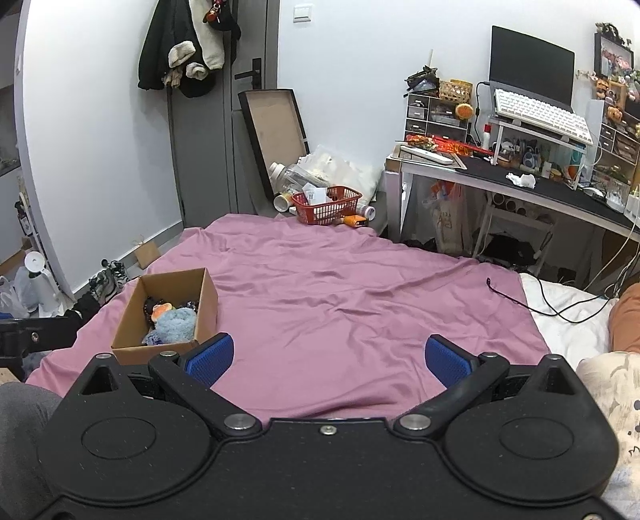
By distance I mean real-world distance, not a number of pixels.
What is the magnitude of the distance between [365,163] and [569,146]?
0.827m

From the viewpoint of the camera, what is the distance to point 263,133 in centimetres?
101.6

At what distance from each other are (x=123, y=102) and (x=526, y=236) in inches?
81.64

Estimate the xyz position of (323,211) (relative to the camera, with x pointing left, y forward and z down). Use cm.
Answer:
(1.3, 90.0, -15.5)

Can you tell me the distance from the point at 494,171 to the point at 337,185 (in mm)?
529

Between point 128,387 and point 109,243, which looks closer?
point 128,387

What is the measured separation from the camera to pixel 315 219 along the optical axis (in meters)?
0.900

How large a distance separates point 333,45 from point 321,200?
703 mm

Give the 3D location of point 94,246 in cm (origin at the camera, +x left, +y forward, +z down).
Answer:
(124.2, 123.0, -8.7)

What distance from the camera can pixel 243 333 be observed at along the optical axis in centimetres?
51.9

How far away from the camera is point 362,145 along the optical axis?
1192 mm

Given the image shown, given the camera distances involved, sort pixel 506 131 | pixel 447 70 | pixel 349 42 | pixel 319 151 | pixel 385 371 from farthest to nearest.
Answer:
1. pixel 319 151
2. pixel 349 42
3. pixel 447 70
4. pixel 506 131
5. pixel 385 371

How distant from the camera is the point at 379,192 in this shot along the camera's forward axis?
120.4cm

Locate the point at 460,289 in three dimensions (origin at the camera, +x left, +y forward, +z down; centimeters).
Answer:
(-29.9, 62.9, 6.0)

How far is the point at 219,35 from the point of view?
104.4 cm

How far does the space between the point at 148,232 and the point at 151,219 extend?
8.1 centimetres

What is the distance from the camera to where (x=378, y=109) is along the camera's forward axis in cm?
108.1

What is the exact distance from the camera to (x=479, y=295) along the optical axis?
2.008ft

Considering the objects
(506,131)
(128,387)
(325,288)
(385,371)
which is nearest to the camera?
(128,387)

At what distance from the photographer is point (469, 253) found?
1.047 m

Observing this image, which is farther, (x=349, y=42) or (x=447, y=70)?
(x=349, y=42)

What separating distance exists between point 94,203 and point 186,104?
75.2 centimetres

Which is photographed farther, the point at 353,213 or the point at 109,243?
the point at 109,243
